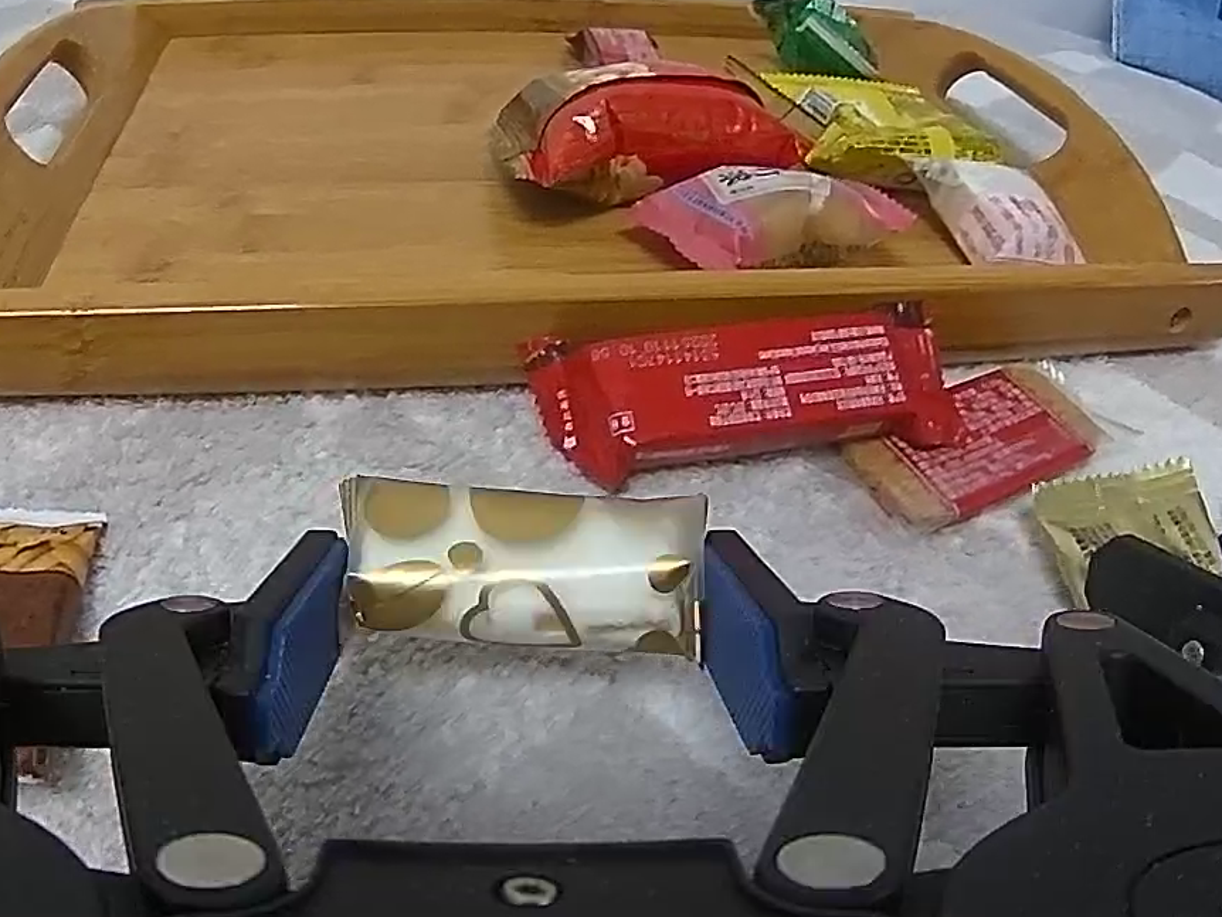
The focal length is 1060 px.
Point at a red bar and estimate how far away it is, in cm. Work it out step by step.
Location: (730, 398)
Endpoints: (735, 325), (747, 454)
Span in the image = √((747 − 735)² + (454 − 325)²) = 130 px
Actual span ≈ 2.8 cm
Depth = focal length × actual span ÷ span in the image = 1060 × 2.8 ÷ 130 = 22.8 cm
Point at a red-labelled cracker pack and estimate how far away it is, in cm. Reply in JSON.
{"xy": [971, 455], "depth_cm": 22.0}
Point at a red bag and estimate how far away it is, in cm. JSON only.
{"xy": [645, 121], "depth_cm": 28.6}
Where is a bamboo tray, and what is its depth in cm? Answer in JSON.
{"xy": [190, 328], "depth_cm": 21.7}
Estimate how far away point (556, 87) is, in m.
0.30
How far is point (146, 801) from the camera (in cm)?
6.7
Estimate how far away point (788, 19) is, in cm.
39.9
